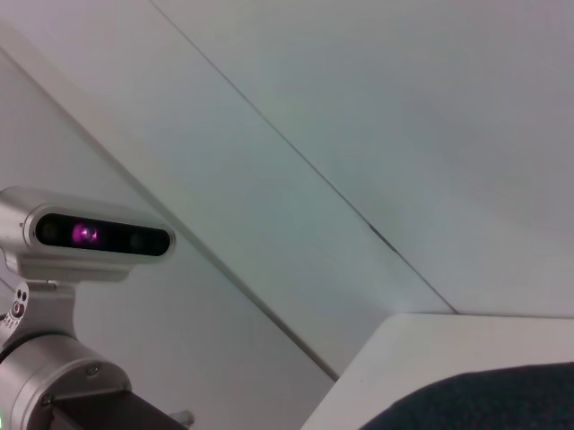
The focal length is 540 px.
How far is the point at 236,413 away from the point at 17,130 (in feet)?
2.619

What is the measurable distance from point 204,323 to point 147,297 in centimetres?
13.6

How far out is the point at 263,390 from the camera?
1230mm

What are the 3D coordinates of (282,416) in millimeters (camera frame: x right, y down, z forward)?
(-25, 448, 1227)

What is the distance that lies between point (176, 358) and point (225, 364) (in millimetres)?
109

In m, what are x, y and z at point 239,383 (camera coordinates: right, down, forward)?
(-0.121, 0.375, 1.224)

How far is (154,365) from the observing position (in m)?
1.188

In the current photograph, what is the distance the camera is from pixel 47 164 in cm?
123.4

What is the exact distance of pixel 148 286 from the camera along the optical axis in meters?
1.191

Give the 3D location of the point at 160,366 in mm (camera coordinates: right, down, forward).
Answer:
(-290, 326, 1190)

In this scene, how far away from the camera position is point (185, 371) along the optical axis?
1200 mm

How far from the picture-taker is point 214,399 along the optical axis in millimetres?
1212

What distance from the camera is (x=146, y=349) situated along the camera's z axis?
3.891 feet

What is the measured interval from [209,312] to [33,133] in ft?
1.848

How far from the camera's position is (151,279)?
1.194 m

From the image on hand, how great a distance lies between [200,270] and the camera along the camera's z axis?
1216mm
